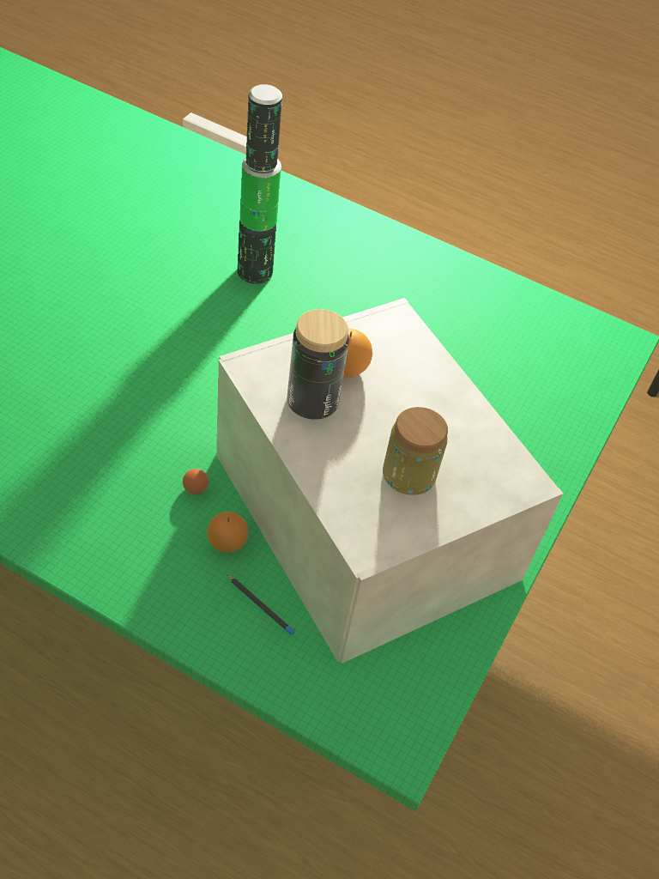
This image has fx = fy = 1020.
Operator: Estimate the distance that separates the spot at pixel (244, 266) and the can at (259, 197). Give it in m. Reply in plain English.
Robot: Estimated: 0.16 meters.
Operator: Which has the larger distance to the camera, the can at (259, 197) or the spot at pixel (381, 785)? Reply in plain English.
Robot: The more distant is the can at (259, 197).
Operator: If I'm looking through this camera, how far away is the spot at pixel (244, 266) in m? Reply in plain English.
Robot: The depth is 1.84 meters.
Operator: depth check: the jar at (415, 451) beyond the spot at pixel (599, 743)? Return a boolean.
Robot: False
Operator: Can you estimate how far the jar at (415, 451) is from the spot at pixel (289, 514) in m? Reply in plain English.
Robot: It comes to 0.23 meters.
